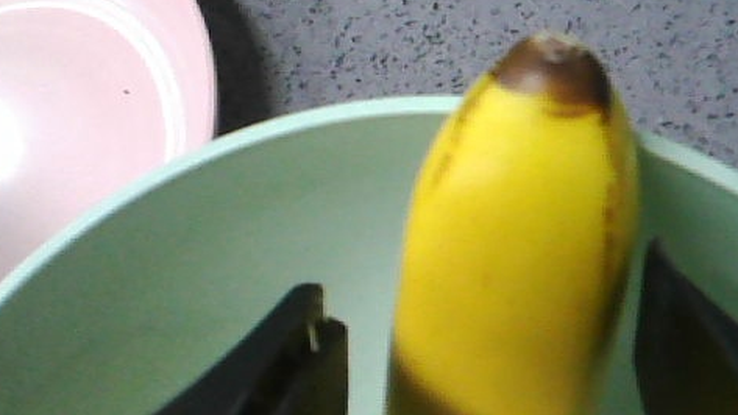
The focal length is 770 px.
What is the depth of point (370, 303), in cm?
18.6
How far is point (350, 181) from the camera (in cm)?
15.7
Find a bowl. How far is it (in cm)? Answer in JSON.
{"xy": [113, 317], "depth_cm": 15.5}
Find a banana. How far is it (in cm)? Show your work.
Pixel: (518, 242)
Opposite edges: (404, 267), (622, 294)
Size in pixels = sqrt((622 - 404)^2 + (294 - 267)^2) = 220 px
Actual size ≈ 3.3 cm
Distance from the camera = focal length * actual size / size in pixels = 770 * 3.3 / 220 = 11.6 cm
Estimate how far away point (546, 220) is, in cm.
10.5
